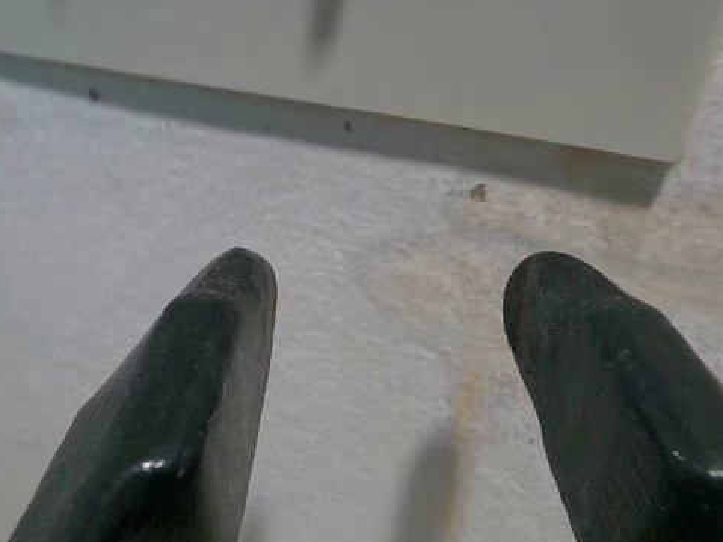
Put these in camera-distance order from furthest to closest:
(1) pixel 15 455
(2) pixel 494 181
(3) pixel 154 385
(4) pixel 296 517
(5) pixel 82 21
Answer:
(1) pixel 15 455
(4) pixel 296 517
(5) pixel 82 21
(2) pixel 494 181
(3) pixel 154 385

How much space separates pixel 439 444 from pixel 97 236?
12.8 centimetres

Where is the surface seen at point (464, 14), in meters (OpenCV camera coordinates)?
(0.019, -0.048, 0.112)

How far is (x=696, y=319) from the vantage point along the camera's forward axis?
0.12 m

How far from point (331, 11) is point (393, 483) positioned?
0.14 meters

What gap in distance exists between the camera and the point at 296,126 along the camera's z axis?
0.14 m

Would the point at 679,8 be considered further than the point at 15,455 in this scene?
No

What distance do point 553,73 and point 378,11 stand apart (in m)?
0.04

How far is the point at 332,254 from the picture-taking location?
0.16 meters

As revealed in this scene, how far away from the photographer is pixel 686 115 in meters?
0.10

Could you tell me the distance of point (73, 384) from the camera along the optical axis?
0.25 m

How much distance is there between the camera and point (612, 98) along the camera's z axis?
0.355 feet

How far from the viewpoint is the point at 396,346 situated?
0.16 metres

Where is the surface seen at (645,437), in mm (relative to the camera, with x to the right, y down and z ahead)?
(28, 17, 63)

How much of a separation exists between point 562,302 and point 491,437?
8.5cm

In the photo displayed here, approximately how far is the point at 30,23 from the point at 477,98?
5.09 inches

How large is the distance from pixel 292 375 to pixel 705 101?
0.426ft

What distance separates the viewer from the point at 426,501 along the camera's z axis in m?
0.18

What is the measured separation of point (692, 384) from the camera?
0.215 ft

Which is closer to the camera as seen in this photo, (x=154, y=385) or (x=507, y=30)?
(x=154, y=385)

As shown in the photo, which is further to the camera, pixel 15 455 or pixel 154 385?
pixel 15 455

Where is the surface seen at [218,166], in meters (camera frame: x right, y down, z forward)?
(-0.039, -0.028, 0.162)

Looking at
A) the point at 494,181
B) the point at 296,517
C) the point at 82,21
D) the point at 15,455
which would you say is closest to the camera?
the point at 494,181
